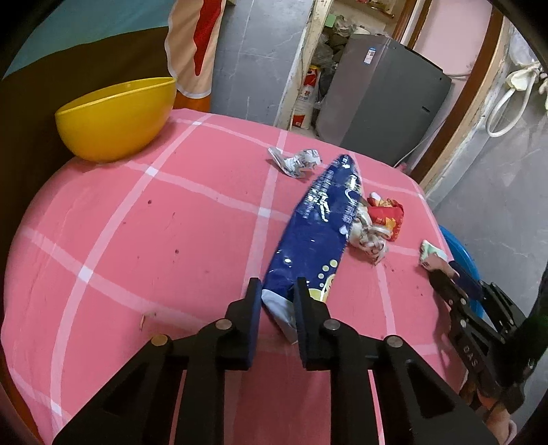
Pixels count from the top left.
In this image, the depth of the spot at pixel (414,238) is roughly 19.7 cm.
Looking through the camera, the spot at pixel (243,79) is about 49.6 cm away.
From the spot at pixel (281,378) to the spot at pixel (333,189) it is 13.7 cm.
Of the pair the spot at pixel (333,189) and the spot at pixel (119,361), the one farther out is the spot at pixel (333,189).
